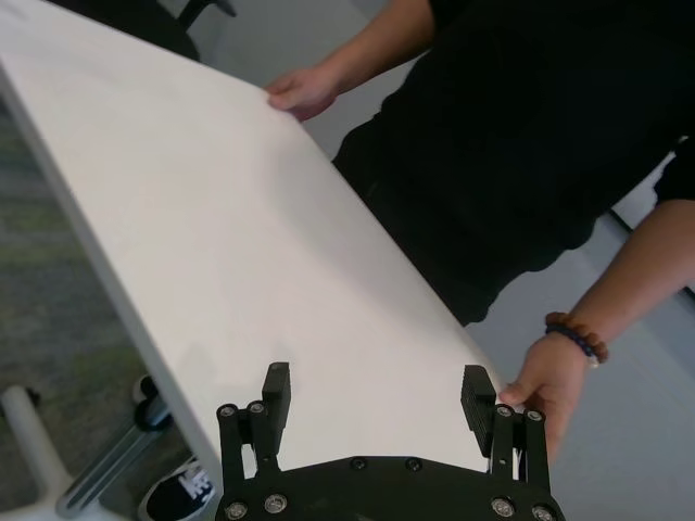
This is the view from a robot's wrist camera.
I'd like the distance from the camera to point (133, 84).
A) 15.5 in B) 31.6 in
A)
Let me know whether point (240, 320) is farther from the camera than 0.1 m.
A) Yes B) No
A)
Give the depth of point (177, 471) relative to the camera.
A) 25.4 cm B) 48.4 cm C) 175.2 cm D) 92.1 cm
D)
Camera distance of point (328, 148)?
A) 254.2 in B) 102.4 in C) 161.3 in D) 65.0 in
D)
